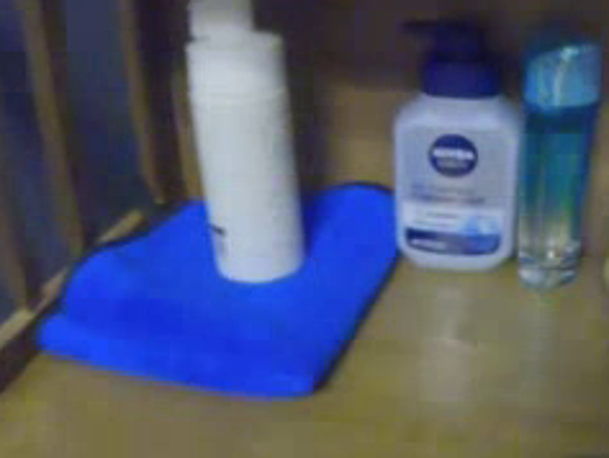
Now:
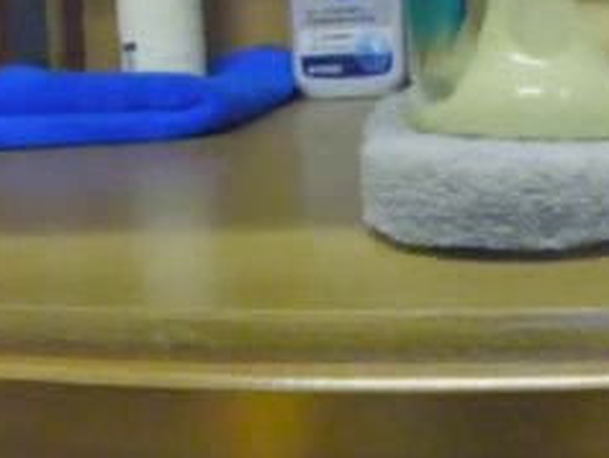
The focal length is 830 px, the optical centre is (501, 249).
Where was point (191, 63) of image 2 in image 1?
[284, 253]
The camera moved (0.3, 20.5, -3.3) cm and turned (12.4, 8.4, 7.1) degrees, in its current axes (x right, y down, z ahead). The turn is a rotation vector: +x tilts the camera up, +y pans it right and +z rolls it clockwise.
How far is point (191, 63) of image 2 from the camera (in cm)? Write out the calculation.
In image 1: (284, 253)
Lens distortion: too large to triangulate
Estimated depth ~ 39.0 cm
